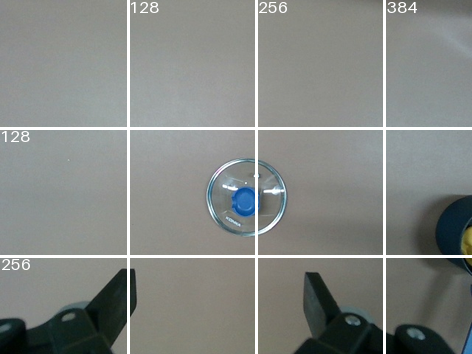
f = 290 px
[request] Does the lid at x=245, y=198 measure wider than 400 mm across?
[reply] No.
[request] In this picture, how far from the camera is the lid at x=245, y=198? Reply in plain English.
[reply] The depth is 570 mm.
